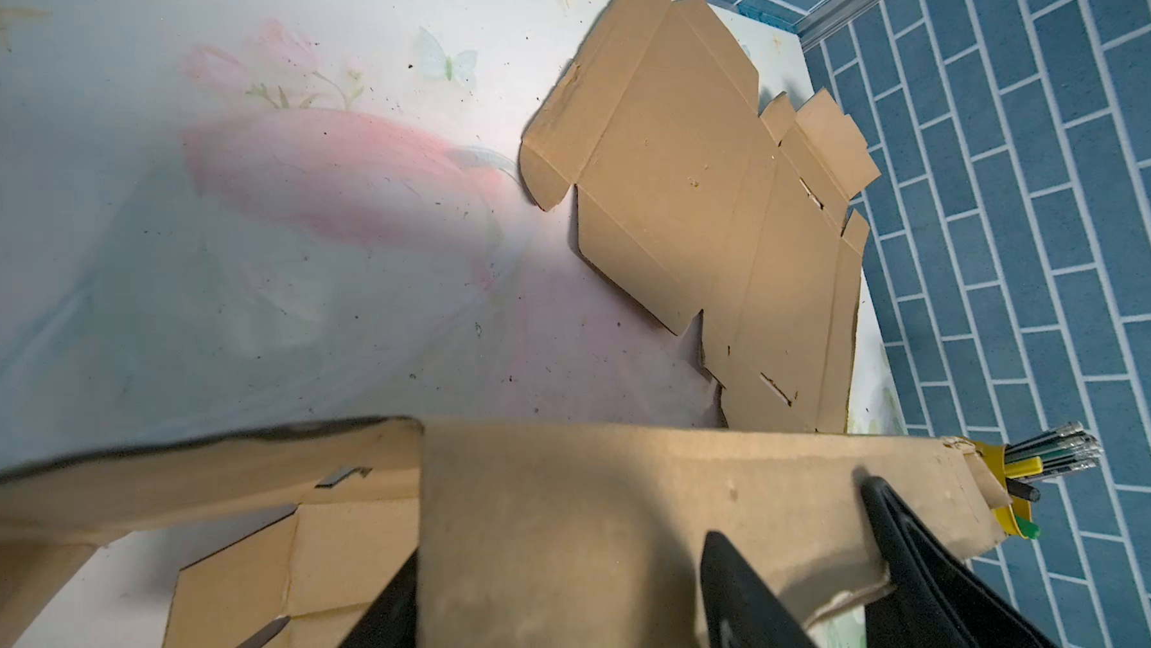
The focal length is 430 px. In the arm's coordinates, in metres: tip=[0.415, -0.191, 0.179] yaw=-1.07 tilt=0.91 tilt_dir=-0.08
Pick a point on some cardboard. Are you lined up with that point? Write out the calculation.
Cardboard: at (718, 225)
Where the gripper would land if lowered straight down: (566, 554)
Gap right in the image: about 0.296 m
Gap up in the image: about 0.203 m
Image right, in the arm's axes = (cos(yaw), sin(yaw)) = (cos(-1.07), sin(-1.07)) = (0.480, -0.877)
Image up, in the arm's axes = (-sin(yaw), cos(yaw)) = (0.877, 0.480)
Move = gap right * image right + gap up * image up = 0.296 * (0.480, -0.877) + 0.203 * (0.877, 0.480) = (0.320, -0.162) m
Goal = tip + move = (0.415, -0.191) + (0.320, -0.162) = (0.735, -0.353) m
Length of the move = sqrt(0.320^2 + (-0.162)^2) = 0.359 m
Lined up (within 0.02 m)? 0.359 >= 0.02, so no
